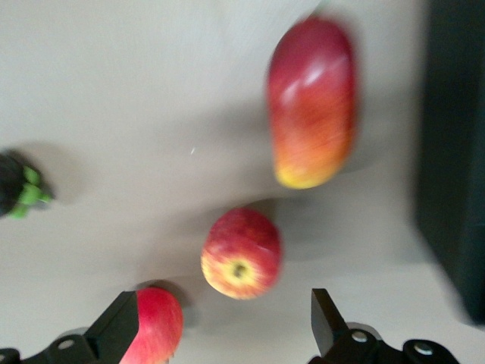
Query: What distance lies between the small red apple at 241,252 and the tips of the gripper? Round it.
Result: 2 inches.
